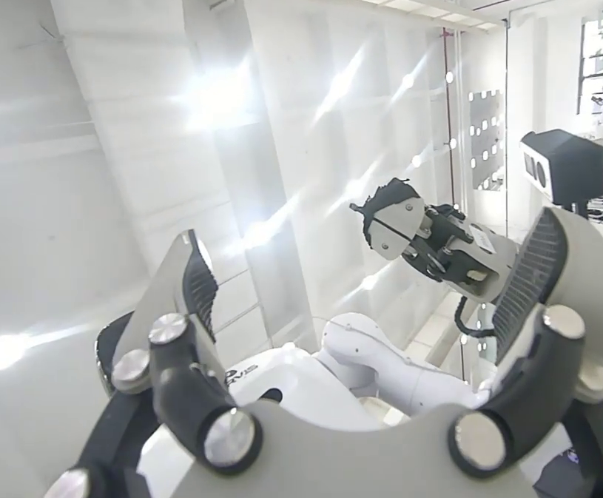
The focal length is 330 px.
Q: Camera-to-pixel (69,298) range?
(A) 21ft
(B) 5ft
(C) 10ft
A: C
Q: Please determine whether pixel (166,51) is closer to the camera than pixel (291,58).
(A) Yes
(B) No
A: A
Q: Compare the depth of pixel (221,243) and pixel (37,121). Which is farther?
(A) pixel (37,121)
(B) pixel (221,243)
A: B
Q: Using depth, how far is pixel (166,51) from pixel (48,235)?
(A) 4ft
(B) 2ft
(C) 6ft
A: C
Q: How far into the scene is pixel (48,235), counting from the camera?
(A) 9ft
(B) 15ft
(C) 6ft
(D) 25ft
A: A
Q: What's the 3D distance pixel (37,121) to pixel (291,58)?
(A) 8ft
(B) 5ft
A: A
